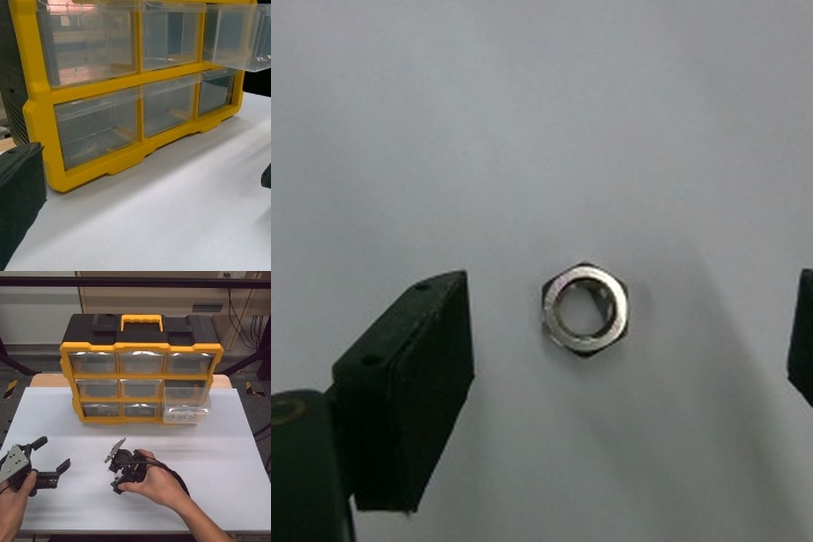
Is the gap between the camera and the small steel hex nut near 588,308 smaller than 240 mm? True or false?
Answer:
true
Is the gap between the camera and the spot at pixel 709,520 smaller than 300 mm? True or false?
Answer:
true
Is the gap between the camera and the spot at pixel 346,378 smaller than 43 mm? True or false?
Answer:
false
